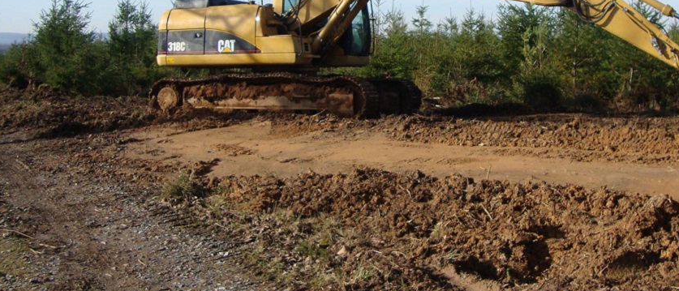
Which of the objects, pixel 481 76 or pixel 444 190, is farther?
pixel 481 76

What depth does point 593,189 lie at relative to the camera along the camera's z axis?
23.4 feet

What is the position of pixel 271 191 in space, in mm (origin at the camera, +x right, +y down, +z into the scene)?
(-659, 449, 7904)

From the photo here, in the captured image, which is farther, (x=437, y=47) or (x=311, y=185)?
(x=437, y=47)

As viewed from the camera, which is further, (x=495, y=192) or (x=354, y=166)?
(x=354, y=166)

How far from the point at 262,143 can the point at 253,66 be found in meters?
3.38

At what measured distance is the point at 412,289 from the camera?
5.19 metres

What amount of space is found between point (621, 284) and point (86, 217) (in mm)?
4758

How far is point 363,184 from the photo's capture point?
25.8ft

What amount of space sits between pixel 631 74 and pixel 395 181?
9.55 metres

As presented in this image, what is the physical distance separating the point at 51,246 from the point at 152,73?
59.2 ft

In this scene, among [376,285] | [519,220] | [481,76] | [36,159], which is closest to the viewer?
[376,285]

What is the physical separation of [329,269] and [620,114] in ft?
31.4

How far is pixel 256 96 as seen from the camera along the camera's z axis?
14386 mm

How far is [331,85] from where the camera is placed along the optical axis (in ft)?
44.8

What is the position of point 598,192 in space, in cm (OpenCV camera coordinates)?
(220, 40, 677)

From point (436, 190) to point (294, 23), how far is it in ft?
24.5

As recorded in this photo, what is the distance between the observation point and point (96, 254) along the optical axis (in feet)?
20.5

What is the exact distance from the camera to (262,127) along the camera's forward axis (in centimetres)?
1288

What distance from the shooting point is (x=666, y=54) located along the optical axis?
10368 mm

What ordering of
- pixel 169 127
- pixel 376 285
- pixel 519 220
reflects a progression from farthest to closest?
pixel 169 127 > pixel 519 220 > pixel 376 285

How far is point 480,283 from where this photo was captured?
538 centimetres

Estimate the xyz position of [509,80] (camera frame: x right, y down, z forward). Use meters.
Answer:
(3.75, -1.43, 17.61)
